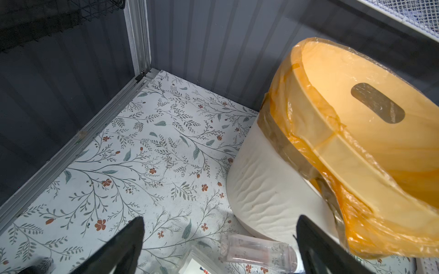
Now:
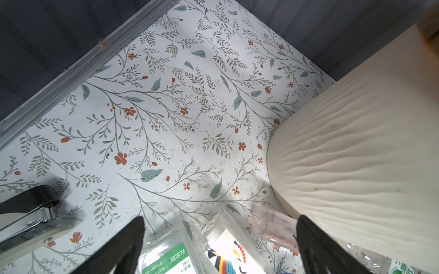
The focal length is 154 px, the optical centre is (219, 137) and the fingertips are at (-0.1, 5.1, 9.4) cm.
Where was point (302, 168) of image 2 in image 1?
[251, 193]
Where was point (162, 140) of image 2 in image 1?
[136, 199]
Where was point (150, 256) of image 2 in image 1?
out of view
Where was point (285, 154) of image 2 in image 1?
[239, 186]
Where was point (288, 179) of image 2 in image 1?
[247, 206]
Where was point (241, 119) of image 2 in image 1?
[201, 166]
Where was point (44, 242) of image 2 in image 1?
out of view
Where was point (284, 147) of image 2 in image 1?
[237, 180]
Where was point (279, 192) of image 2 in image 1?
[241, 218]
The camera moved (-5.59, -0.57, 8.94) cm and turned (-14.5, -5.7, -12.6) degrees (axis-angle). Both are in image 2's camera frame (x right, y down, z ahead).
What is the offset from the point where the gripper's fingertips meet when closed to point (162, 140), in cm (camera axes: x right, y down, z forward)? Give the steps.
In image 1: (136, 199)
Lens distortion: small
With the camera's turn undone = (136, 199) rotated by (14.5, 5.7, 12.6) degrees = (152, 140)
Disparity in x = 152 − 162 = -10 px
Pixels from centre = 152 − 219 = -67 px
Depth = (focal length × move right − pixels from centre × move ahead) / disparity = (154 × (-5.59) − (-67) × 8.94) / (-10) = (-860.86 − (-598.98)) / (-10) = -261.88 / (-10) = 26.2 cm
Right of the camera = (x − centre x) × depth / focal length = (162 − 219) × 26.2 / 154 = -9.7 cm
Down from the camera = (y − centre y) × depth / focal length = (140 − 137) × 26.2 / 154 = 0.5 cm
Offset = (right, down, depth) − fingertips = (-9.7, 0.5, 26.2) − (-0.1, 5.1, 9.4) = (-9.6, -4.6, 16.8) cm
Between the fingers? no
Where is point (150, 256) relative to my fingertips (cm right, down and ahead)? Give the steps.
In image 1: out of view, so can't triangulate
Depth by eye ≈ 18.9 cm
Right of the camera ≈ -8.5 cm
Down from the camera ≈ 13.8 cm
Offset = (right, down, depth) − fingertips = (-8.5, 13.8, 18.9) − (-0.1, 5.1, 9.4) = (-8.4, 8.7, 9.5) cm
Between the fingers? no
